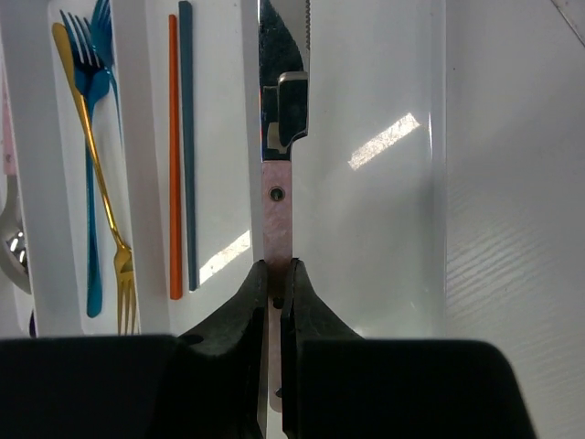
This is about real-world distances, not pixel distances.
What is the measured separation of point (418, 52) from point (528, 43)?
5.6 centimetres

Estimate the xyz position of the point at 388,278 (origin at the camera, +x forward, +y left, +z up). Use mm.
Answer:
(219, -57, -34)

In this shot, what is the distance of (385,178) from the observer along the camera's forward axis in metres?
0.214

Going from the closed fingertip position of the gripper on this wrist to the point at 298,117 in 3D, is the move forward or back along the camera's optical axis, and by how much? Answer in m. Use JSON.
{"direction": "back", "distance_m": 0.032}

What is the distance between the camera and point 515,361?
20.6cm

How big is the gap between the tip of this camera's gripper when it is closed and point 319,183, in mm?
87

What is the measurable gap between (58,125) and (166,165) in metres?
0.094

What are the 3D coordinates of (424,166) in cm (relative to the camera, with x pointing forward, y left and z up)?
(20.8, -7.5, 3.2)

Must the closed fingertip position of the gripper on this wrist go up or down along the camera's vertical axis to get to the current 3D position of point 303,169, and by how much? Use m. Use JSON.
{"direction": "up", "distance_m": 0.052}

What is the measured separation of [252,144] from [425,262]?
127 millimetres

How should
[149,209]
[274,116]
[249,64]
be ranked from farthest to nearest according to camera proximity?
[149,209] > [249,64] > [274,116]

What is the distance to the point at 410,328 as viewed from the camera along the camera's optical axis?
219 millimetres

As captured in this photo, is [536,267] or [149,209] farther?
[149,209]

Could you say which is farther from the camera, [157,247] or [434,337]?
[157,247]

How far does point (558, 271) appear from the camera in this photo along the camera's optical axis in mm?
196

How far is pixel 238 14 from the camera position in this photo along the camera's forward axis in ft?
0.725

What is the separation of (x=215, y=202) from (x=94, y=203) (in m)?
0.094

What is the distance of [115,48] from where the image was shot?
217 mm

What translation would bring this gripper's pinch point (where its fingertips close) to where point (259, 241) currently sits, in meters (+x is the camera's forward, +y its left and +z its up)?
(0.086, 0.018, 0.006)

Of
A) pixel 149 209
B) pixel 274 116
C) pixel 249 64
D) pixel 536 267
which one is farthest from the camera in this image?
pixel 149 209

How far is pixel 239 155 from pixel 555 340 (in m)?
0.214

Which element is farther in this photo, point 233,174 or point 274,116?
point 233,174

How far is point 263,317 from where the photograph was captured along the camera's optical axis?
0.291 feet

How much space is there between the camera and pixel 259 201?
23.2cm

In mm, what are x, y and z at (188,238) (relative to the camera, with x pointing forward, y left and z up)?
(243, 71, -11)

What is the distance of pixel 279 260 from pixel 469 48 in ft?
0.526

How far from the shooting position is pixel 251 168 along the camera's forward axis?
23.1cm
